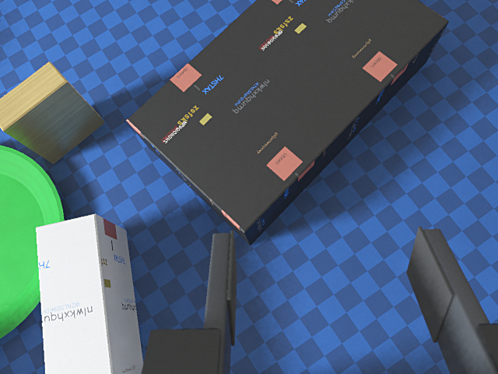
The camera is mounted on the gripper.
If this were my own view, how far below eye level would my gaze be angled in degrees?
73
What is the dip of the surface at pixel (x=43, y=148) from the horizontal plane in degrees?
90
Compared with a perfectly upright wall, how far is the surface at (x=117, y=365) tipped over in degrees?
0
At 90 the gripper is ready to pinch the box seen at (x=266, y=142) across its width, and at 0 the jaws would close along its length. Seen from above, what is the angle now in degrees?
45
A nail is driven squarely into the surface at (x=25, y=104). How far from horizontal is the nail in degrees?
90
